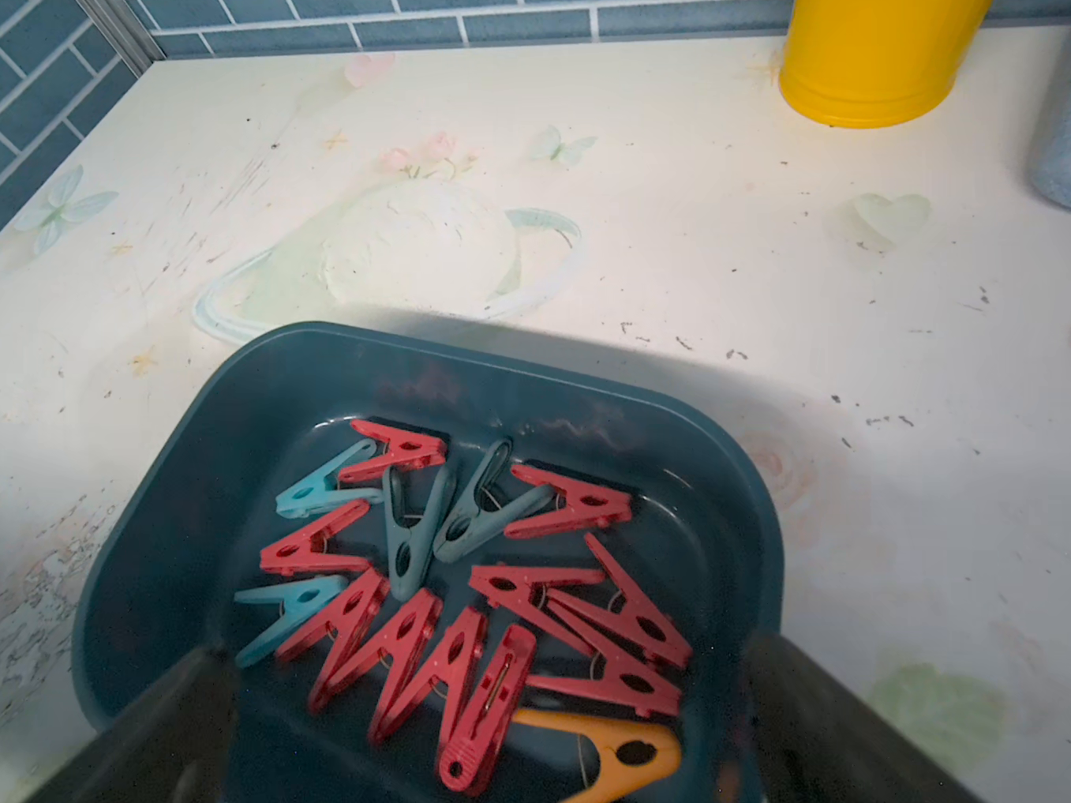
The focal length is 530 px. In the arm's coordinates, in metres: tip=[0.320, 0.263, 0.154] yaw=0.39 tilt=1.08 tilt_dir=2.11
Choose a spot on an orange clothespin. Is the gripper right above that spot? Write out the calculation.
Orange clothespin: pixel (638, 748)
Spot straight below the gripper: (571, 708)
Offset right in the image ≈ 0.022 m
Offset up in the image ≈ -0.011 m
Image right, in the arm's axes = (cos(yaw), sin(yaw)) = (cos(0.39), sin(0.39)) = (0.925, 0.380)
Image up, in the arm's axes = (-sin(yaw), cos(yaw)) = (-0.380, 0.925)
Move = offset right × image right + offset up × image up = 0.022 × (0.925, 0.380) + (-0.011) × (-0.380, 0.925) = (0.025, -0.002) m
Goal = tip + move = (0.320, 0.263) + (0.025, -0.002) = (0.345, 0.261) m
Distance to move = √(0.025² + (-0.002)²) = 0.025 m
Lined up (within 0.02 m)? 0.025 ≥ 0.02, so no
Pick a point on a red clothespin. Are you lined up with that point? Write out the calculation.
Red clothespin: pixel (596, 504)
Spot straight below the gripper: (571, 708)
Offset right in the image ≈ 0.018 m
Offset up in the image ≈ 0.075 m
Image right, in the arm's axes = (cos(yaw), sin(yaw)) = (cos(0.39), sin(0.39)) = (0.925, 0.380)
Image up, in the arm's axes = (-sin(yaw), cos(yaw)) = (-0.380, 0.925)
Move = offset right × image right + offset up × image up = 0.018 × (0.925, 0.380) + 0.075 × (-0.380, 0.925) = (-0.012, 0.076) m
Goal = tip + move = (0.320, 0.263) + (-0.012, 0.076) = (0.308, 0.339) m
Distance to move = √((-0.012)² + 0.076²) = 0.077 m
Lined up (within 0.02 m)? 0.077 ≥ 0.02, so no
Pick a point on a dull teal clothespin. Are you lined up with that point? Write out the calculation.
Dull teal clothespin: pixel (301, 596)
Spot straight below the gripper: (571, 708)
Offset right in the image ≈ -0.121 m
Offset up in the image ≈ 0.042 m
Image right, in the arm's axes = (cos(yaw), sin(yaw)) = (cos(0.39), sin(0.39)) = (0.925, 0.380)
Image up, in the arm's axes = (-sin(yaw), cos(yaw)) = (-0.380, 0.925)
Move = offset right × image right + offset up × image up = -0.121 × (0.925, 0.380) + 0.042 × (-0.380, 0.925) = (-0.128, -0.007) m
Goal = tip + move = (0.320, 0.263) + (-0.128, -0.007) = (0.192, 0.256) m
Distance to move = √((-0.128)² + (-0.007)²) = 0.128 m
Lined up (within 0.02 m)? 0.128 ≥ 0.02, so no
